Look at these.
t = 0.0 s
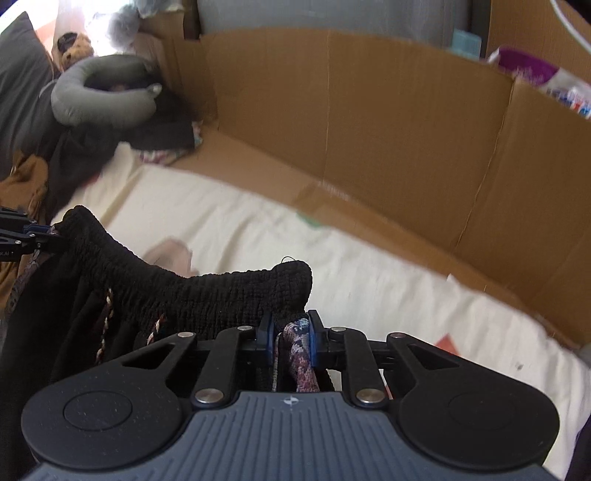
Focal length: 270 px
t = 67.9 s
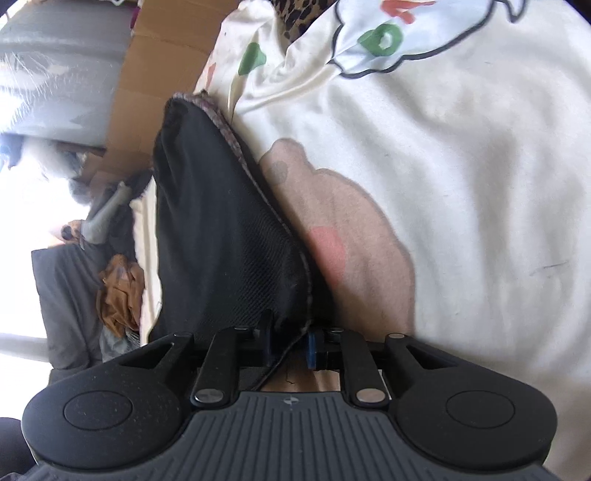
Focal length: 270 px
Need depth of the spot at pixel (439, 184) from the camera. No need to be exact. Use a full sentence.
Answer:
The z-distance from the camera to the spot at pixel (439, 184) is 0.10 meters.
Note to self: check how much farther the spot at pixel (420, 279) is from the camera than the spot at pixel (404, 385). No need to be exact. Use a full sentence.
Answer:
With the spot at pixel (404, 385) set to zero depth, the spot at pixel (420, 279) sits at 0.04 meters.
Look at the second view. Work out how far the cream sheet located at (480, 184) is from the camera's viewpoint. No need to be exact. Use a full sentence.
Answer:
The cream sheet located at (480, 184) appears at a camera distance of 0.09 meters.
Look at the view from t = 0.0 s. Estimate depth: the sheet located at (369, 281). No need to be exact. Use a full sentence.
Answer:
The estimated depth of the sheet located at (369, 281) from the camera is 0.26 meters.
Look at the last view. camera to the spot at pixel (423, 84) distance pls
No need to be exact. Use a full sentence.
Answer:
The spot at pixel (423, 84) appears at a camera distance of 0.11 meters.
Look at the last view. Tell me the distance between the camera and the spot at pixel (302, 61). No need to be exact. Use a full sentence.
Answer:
Measured from the camera, the spot at pixel (302, 61) is 0.19 meters away.
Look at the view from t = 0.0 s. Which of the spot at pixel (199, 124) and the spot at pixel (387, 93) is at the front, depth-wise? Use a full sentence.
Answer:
Between the spot at pixel (199, 124) and the spot at pixel (387, 93), the lens is nearest to the spot at pixel (387, 93).
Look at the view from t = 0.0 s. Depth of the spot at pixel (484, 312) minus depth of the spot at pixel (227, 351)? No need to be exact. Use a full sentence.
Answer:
The additional distance from the camera to the spot at pixel (484, 312), beyond the spot at pixel (227, 351), is 0.14 meters.
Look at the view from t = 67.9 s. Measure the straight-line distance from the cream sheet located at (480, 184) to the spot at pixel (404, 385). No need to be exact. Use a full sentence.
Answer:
Measured point to point, the cream sheet located at (480, 184) and the spot at pixel (404, 385) are 0.08 meters apart.
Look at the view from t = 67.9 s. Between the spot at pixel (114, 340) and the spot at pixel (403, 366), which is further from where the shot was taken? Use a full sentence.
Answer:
Of the spot at pixel (403, 366) and the spot at pixel (114, 340), the one farther from the camera is the spot at pixel (114, 340).
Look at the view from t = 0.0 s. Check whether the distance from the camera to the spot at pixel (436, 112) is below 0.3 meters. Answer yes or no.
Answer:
yes
